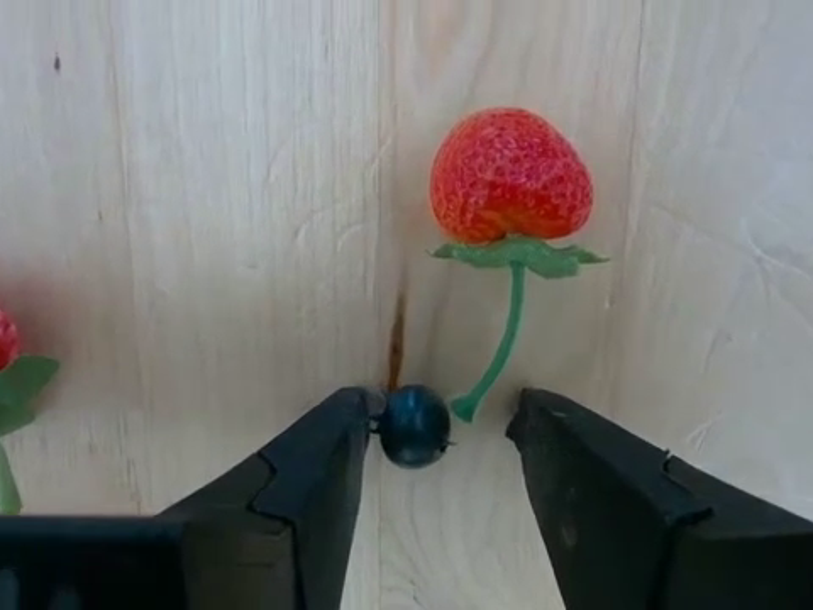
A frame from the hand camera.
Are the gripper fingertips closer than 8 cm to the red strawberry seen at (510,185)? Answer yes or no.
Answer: Yes.
